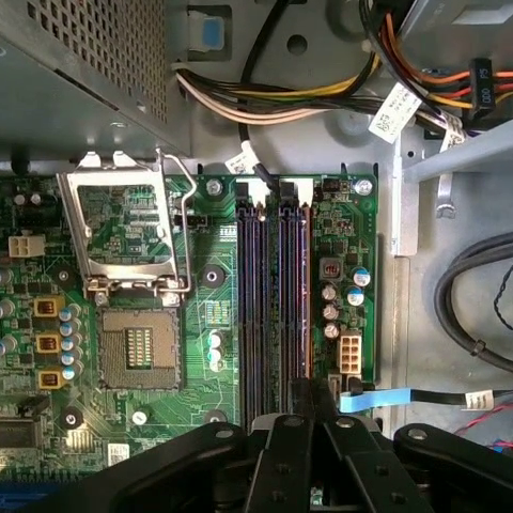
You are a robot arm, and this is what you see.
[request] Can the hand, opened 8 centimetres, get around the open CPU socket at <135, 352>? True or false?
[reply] True.
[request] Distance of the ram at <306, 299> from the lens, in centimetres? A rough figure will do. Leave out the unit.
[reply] 19
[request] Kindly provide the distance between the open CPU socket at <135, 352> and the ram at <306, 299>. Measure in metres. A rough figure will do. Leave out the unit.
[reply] 0.09
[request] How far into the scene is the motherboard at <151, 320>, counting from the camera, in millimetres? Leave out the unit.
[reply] 210
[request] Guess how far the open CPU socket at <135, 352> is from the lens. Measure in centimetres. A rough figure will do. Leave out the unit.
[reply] 21
